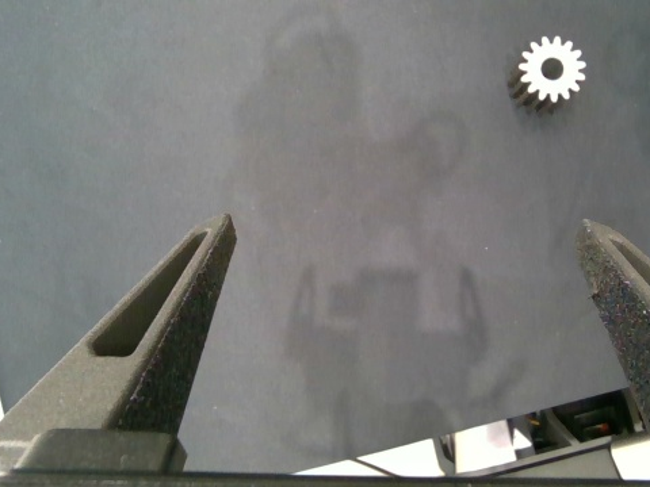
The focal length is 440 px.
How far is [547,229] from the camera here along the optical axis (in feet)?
0.943

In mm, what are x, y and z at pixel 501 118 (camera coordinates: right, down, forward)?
(122, -87, 293)

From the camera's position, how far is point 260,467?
30.1 centimetres

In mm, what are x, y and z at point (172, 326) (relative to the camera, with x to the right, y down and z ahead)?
(-29, 16, 87)

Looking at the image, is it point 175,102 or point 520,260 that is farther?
point 175,102

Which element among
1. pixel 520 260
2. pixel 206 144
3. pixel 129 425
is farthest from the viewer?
pixel 206 144

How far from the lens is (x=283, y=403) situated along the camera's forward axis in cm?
30.2

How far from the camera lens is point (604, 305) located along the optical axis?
4.05 inches

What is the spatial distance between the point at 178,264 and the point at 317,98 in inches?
9.13

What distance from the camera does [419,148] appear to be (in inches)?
11.74

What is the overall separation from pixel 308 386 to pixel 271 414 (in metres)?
0.031

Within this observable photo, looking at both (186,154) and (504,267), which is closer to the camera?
(504,267)

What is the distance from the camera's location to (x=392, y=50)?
0.302m

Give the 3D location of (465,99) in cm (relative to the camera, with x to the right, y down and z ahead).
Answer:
(9.7, -10.0, 29.6)

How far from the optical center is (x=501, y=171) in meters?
0.292

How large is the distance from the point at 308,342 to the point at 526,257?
0.160 metres

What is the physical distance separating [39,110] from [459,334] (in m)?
0.330

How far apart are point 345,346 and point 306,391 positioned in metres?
0.040

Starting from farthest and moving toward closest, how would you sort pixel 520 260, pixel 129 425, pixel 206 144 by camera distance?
pixel 206 144 → pixel 520 260 → pixel 129 425

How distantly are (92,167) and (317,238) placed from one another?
164mm

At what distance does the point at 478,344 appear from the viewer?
11.41 inches

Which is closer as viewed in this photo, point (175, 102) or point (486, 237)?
point (486, 237)

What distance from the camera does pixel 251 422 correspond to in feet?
0.995
